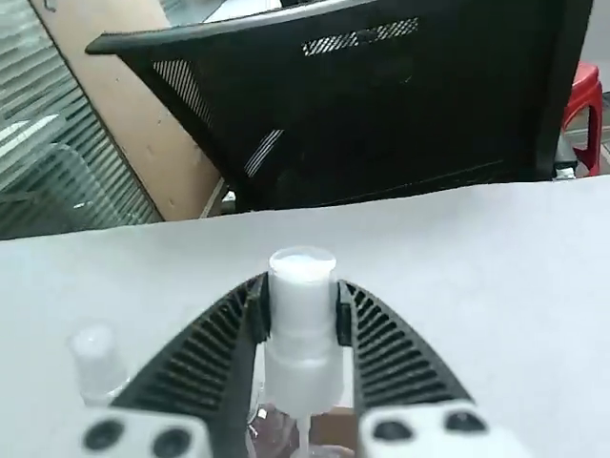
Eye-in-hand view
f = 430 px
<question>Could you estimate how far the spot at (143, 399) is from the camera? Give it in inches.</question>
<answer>3.3</answer>
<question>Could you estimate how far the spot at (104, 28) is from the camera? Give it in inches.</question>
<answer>43.5</answer>
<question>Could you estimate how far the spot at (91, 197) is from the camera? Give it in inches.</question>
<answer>41.9</answer>
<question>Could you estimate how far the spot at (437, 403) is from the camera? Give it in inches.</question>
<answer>3.3</answer>
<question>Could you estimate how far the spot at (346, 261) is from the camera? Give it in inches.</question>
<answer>15.8</answer>
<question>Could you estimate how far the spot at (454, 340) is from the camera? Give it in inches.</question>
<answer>12.0</answer>
